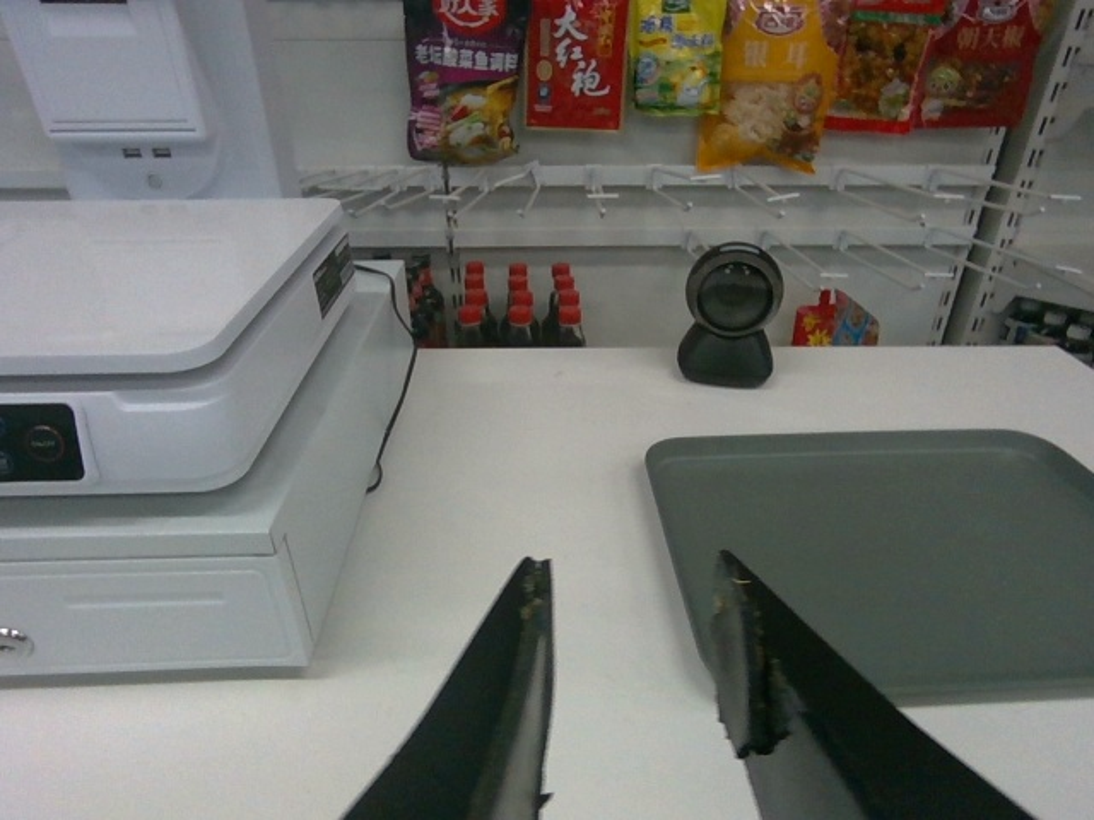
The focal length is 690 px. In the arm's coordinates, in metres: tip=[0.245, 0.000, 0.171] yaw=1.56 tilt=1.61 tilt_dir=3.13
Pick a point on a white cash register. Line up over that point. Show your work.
White cash register: pixel (163, 412)
Where the gripper would land: below the picture
Error right in the picture ≈ -0.181 m
Error up in the picture ≈ 0.190 m
Picture right, in the arm's axes = (cos(yaw), sin(yaw)) = (cos(1.56), sin(1.56)) = (0.011, 1.000)
Picture up, in the arm's axes = (-sin(yaw), cos(yaw)) = (-1.000, 0.011)
Move = error right * picture right + error up * picture up = -0.181 * (0.011, 1.000) + 0.190 * (-1.000, 0.011) = (-0.192, -0.179) m
Target = tip + move = (0.245, 0.000) + (-0.192, -0.179) = (0.053, -0.179) m
Length of the move = sqrt((-0.192)^2 + (-0.179)^2) = 0.262 m
Lined up before moving (within 0.02 m)? 0.262 >= 0.02, so no
